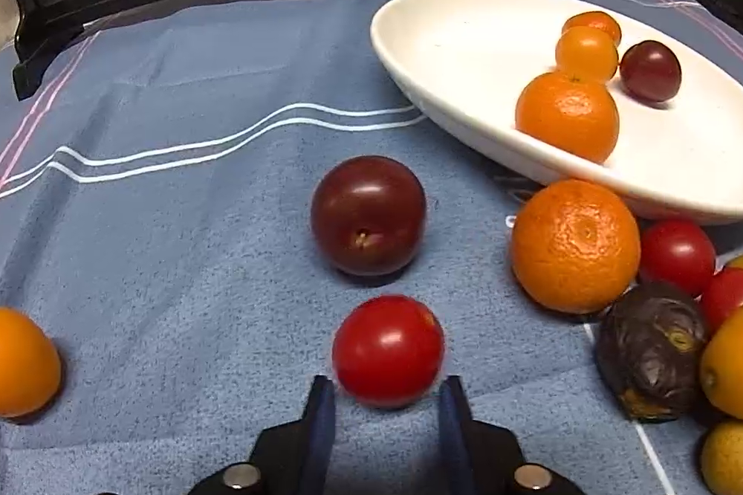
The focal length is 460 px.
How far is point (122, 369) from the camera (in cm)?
12.7
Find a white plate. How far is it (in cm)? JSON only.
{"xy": [707, 157], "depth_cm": 20.7}
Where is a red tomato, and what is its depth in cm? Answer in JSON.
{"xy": [389, 348], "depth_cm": 11.0}
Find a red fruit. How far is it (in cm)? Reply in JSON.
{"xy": [735, 288], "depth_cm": 12.1}
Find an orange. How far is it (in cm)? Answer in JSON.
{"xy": [575, 237], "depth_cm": 12.9}
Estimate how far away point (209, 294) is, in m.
0.15
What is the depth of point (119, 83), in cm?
24.4
